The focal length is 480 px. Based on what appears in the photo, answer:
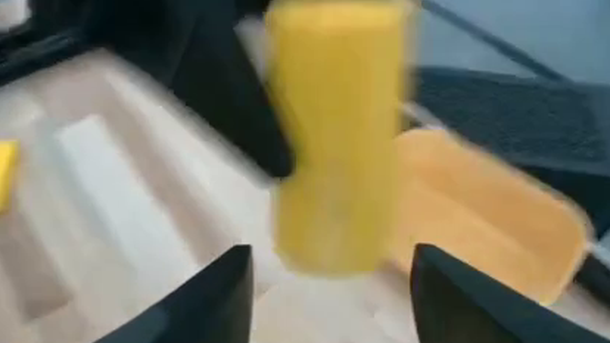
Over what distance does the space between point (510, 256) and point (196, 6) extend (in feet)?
1.188

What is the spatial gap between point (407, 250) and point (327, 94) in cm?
31.4

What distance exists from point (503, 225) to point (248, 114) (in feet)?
1.135

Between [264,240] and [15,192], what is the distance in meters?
0.234

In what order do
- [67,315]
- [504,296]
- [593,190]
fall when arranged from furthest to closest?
1. [593,190]
2. [67,315]
3. [504,296]

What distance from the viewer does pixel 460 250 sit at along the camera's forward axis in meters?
0.397

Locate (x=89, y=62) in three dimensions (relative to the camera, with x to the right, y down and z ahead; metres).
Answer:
(-0.250, -0.126, 0.547)

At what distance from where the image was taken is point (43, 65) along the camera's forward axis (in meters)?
0.536

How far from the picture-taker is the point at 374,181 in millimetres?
111

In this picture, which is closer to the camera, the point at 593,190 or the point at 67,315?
the point at 67,315

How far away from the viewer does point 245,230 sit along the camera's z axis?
1.333ft

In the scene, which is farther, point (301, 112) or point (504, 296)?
point (301, 112)

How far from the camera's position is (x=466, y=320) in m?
0.078

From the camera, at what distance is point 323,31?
9.6cm

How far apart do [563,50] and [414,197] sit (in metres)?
1.784

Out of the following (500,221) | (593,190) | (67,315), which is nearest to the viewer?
(67,315)

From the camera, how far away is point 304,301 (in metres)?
0.366

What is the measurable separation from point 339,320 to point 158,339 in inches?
12.32

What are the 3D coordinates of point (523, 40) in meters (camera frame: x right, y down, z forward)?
(0.861, -0.516, 1.922)

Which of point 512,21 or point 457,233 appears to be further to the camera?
point 512,21

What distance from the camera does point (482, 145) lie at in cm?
83.3

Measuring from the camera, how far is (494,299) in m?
0.078

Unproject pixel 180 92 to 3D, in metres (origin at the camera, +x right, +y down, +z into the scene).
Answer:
(-0.030, -0.019, 0.114)
